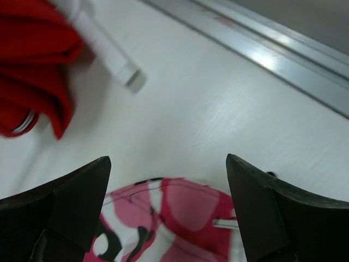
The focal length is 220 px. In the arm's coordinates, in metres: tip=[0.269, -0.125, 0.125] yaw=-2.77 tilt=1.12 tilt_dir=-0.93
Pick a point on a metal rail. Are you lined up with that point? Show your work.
Metal rail: at (272, 56)
Going straight down, the gripper lands at: (215, 163)
Offset right in the image ~ 0.067 m
Offset up in the image ~ 0.109 m
Image right, in the arm's axes = (cos(yaw), sin(yaw)) = (cos(-2.77), sin(-2.77)) = (-0.932, -0.363)
Image up, in the arm's axes = (-sin(yaw), cos(yaw)) = (0.363, -0.932)
Move = offset right * image right + offset up * image up = 0.067 * (-0.932, -0.363) + 0.109 * (0.363, -0.932) = (-0.023, -0.126) m
Target = tip + move = (0.269, -0.125) + (-0.023, -0.126) = (0.246, -0.251) m
Length of the move = sqrt((-0.023)**2 + (-0.126)**2) = 0.128 m
Lined up (within 0.02 m)? 0.128 >= 0.02, so no
